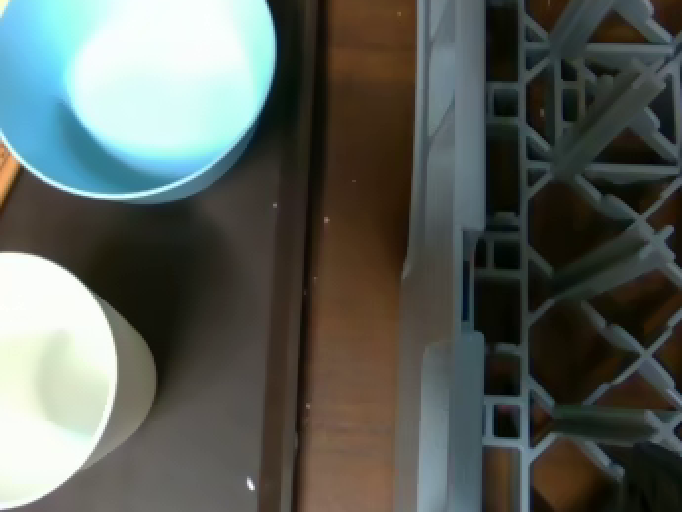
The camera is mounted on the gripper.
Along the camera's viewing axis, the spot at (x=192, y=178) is 24 cm out.
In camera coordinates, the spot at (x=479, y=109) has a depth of 19 cm.
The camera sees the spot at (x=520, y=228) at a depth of 27 cm.
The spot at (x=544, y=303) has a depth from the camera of 26 cm.
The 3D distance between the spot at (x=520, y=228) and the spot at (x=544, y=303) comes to 3 cm.
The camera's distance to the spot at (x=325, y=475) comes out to 26 cm.
